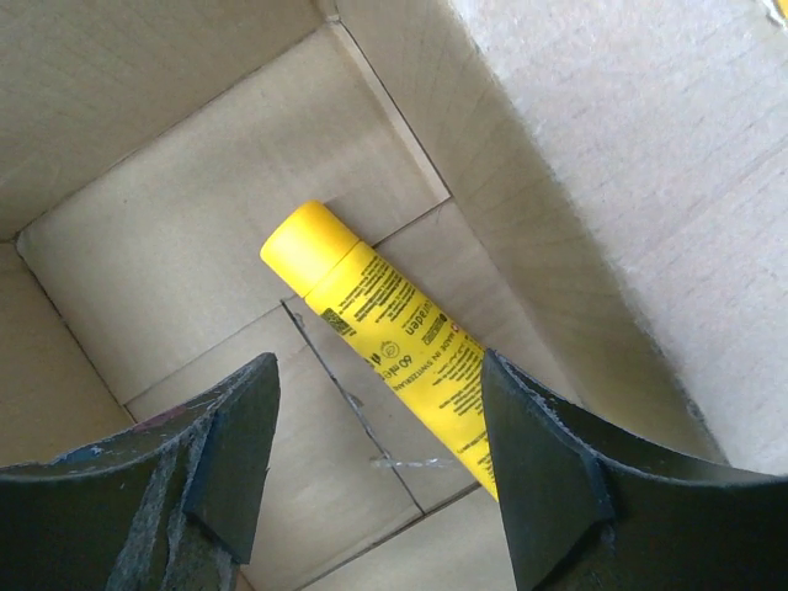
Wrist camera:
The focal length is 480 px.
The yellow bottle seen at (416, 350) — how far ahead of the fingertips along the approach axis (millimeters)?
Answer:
11 mm
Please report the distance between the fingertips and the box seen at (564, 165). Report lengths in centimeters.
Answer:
8 cm
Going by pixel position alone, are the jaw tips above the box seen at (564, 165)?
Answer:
no
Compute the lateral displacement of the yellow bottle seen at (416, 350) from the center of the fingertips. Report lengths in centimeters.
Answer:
right by 1 cm
